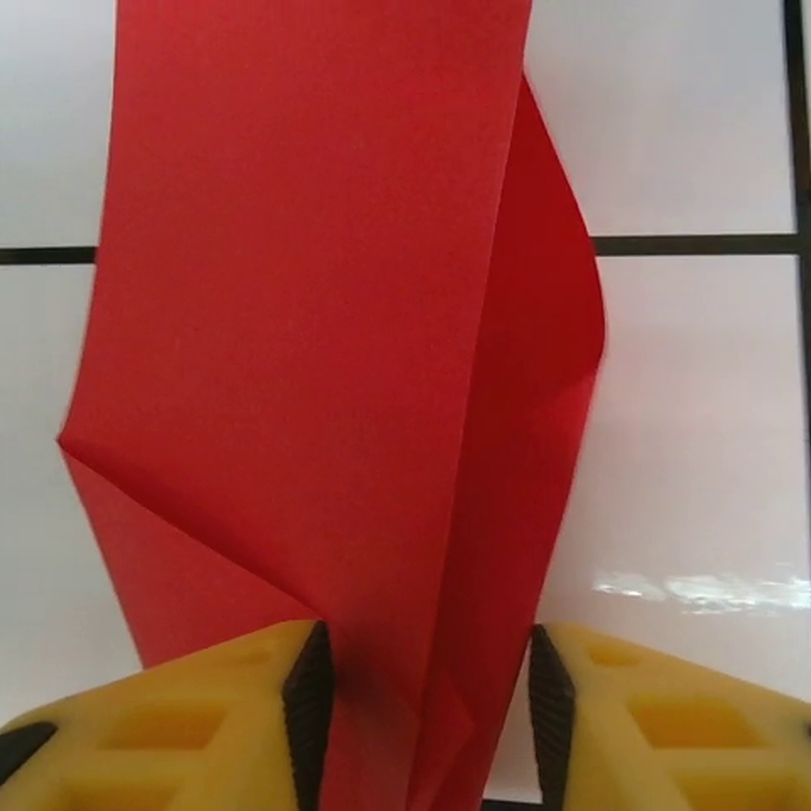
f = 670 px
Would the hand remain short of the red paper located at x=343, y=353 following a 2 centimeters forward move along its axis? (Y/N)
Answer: Y
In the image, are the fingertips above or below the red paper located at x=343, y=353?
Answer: below
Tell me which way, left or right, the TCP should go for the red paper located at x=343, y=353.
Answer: left
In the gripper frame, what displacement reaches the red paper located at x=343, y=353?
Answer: left by 1.5 centimeters, then up by 2.9 centimeters, then forward by 4.1 centimeters
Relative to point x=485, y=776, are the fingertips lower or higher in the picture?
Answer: higher
